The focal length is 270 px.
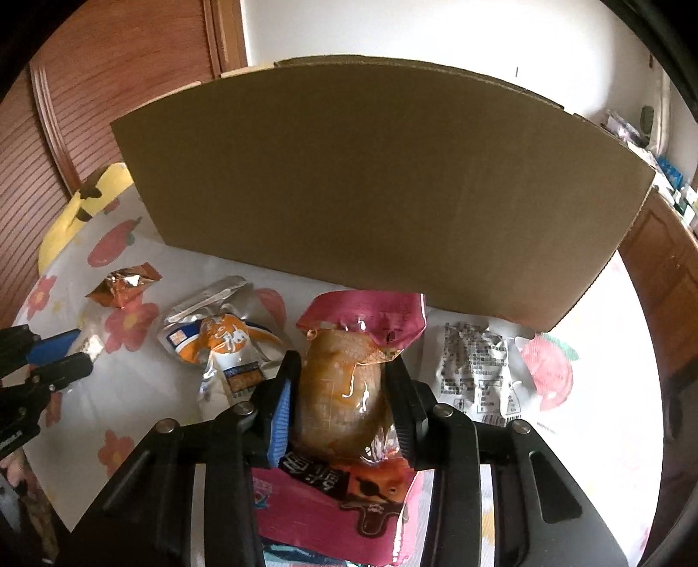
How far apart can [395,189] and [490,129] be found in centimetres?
4.5

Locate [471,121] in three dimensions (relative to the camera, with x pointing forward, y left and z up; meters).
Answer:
(0.068, -0.043, 0.055)

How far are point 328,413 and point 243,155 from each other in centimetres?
11.3

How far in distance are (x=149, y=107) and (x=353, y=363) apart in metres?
0.16

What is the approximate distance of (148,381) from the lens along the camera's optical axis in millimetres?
122

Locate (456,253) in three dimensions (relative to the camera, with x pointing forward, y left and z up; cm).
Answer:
(11.5, -5.3, 1.7)

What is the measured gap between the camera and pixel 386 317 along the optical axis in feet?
0.36

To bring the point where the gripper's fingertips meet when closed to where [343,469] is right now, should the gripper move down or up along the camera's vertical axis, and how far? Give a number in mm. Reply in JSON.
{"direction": "down", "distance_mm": 30}

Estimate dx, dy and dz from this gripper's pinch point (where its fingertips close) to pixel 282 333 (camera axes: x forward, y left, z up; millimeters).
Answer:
(14, 34, 12)

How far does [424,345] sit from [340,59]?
0.31m

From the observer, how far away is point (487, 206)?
0.299 feet

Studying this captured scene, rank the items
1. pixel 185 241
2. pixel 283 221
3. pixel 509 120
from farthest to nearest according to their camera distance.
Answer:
pixel 185 241 → pixel 283 221 → pixel 509 120

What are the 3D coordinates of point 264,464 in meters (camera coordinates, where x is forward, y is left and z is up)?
(0.063, 0.022, -0.050)

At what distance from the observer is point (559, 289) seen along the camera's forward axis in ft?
0.35

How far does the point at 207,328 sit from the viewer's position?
0.13 m

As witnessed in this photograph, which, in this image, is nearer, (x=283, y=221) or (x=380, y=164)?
(x=380, y=164)

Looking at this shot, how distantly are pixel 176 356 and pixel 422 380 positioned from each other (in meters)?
0.12

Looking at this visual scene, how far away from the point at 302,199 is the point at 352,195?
0.082 ft

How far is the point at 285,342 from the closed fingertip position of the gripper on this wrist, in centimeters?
3.4

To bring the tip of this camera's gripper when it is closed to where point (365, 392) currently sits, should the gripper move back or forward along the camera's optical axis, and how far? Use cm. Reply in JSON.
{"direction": "back", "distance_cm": 4.0}

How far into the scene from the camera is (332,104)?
7.8 centimetres

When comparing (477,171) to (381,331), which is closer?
(477,171)

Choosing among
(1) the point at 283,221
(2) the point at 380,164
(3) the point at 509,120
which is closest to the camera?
(3) the point at 509,120

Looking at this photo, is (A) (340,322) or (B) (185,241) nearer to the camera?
(A) (340,322)

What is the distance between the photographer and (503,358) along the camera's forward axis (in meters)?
0.11

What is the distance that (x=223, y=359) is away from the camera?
4.59 inches

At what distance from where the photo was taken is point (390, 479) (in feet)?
0.27
